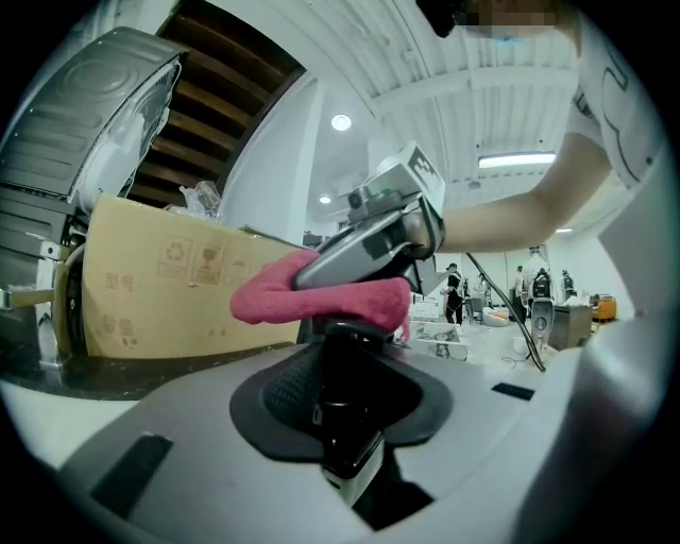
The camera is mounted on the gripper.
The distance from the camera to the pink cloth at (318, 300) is 0.10 m.
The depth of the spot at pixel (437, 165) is 2.05 m.
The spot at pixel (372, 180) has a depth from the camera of 0.16 m.
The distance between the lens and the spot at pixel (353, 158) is 2.31 m.
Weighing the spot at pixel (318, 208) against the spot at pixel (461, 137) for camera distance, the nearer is the spot at pixel (461, 137).
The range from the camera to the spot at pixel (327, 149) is 2.13 m.
